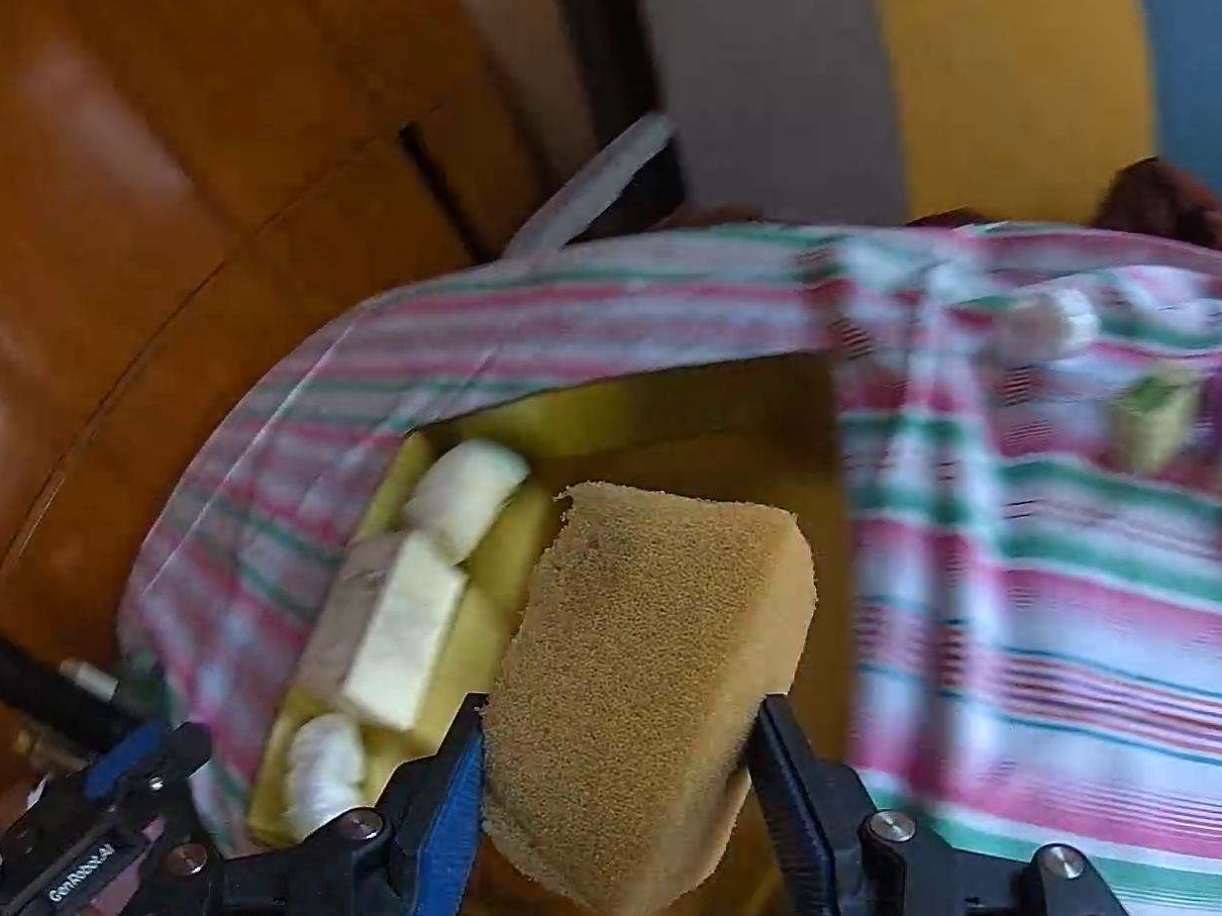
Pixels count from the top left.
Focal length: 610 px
**Estimate the spongy yellow cake block near column 666, row 610's real width, not how big it looks in the image.
[A] 5.1 centimeters [B] 8.0 centimeters**
[A] 5.1 centimeters

**What's the depth to the striped cloth near column 1073, row 667?
[A] 7.0 centimeters [B] 19.6 centimeters [C] 11.7 centimeters**
[B] 19.6 centimeters

**Give me the depth of the spongy yellow cake block near column 666, row 610.
[A] 11.5 centimeters [B] 117.0 centimeters [C] 25.0 centimeters [D] 54.1 centimeters**
[A] 11.5 centimeters

